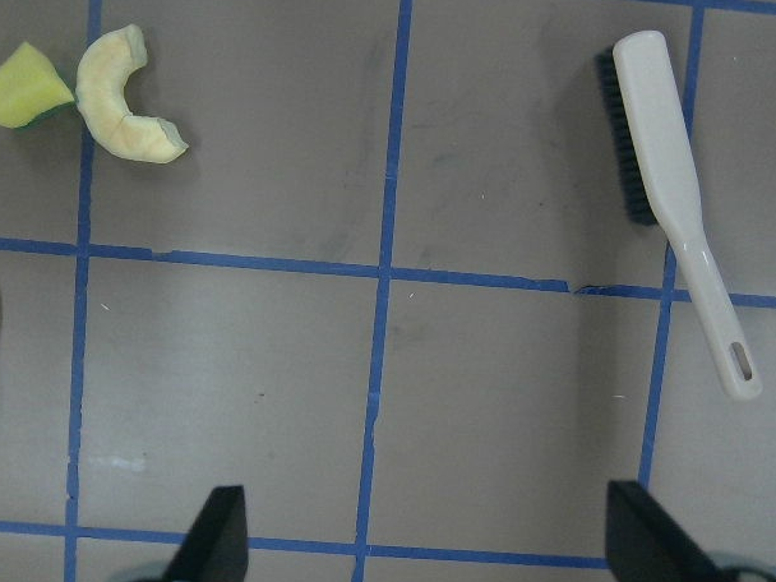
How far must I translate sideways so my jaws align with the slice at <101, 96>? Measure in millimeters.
Maybe 223 mm to the left.
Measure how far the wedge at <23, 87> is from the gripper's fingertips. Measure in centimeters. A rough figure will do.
It's 44 cm.
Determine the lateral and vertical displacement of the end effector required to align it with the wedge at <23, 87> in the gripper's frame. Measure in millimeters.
Go 279 mm to the left and 177 mm up.
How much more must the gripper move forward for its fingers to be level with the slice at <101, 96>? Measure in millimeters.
About 302 mm.
